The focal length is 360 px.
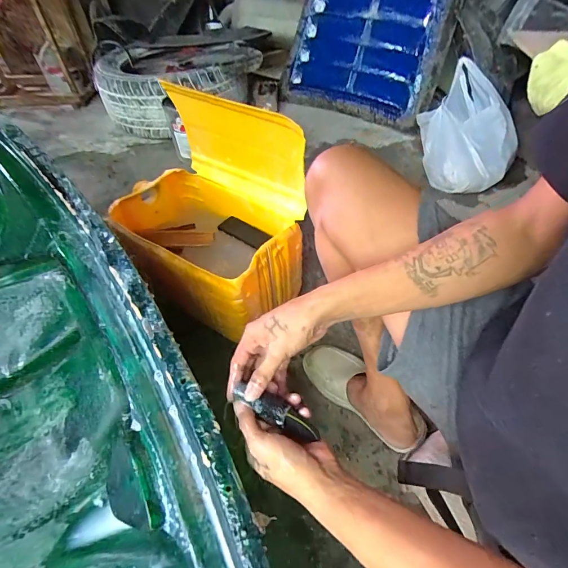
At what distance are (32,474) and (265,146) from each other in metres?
0.637

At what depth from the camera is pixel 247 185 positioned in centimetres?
82.5

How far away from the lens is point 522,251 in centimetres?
35.3

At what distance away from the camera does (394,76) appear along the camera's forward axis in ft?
4.505

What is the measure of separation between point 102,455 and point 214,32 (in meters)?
1.934

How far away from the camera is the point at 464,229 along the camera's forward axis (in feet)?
1.246

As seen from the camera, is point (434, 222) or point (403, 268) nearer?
point (403, 268)

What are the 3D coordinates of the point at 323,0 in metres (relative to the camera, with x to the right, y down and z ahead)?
(0.161, -1.148, 1.448)

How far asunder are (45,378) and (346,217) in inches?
17.99

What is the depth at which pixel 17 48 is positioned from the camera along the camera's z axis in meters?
2.022

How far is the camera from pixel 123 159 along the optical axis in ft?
5.026

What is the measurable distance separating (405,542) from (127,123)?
1726 millimetres

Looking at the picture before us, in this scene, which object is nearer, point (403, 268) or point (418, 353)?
point (403, 268)

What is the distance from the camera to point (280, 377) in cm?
46.4

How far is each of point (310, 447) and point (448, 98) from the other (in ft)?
3.987

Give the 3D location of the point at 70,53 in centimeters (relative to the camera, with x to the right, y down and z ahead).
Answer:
(-124.6, -134.4, 208.4)

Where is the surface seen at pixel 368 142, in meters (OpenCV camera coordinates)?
(0.333, -0.557, 1.413)

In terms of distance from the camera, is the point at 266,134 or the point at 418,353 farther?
the point at 266,134

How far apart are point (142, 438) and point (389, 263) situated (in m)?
0.341

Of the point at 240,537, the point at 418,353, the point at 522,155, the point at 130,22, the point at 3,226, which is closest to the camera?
the point at 240,537

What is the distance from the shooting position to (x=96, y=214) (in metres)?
0.531

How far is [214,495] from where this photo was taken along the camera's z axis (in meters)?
0.371

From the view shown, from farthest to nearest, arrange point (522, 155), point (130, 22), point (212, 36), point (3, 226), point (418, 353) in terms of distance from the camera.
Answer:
point (130, 22) → point (212, 36) → point (522, 155) → point (3, 226) → point (418, 353)
